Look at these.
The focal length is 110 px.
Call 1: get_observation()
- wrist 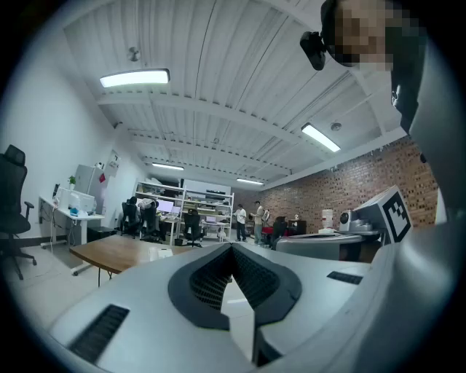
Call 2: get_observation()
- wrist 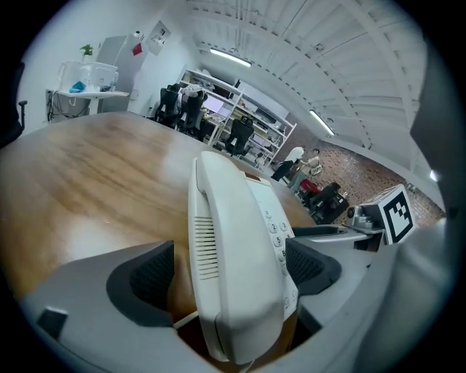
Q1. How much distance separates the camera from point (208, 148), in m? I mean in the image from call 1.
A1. 2.99 m

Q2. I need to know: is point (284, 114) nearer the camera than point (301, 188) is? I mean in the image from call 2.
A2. no

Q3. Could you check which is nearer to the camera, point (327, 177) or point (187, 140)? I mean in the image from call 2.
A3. point (187, 140)

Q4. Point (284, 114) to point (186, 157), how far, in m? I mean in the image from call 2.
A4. 6.04 m

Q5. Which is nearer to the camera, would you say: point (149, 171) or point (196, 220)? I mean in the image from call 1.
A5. point (196, 220)

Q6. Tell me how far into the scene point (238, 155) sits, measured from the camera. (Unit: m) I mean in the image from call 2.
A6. 2.77 m

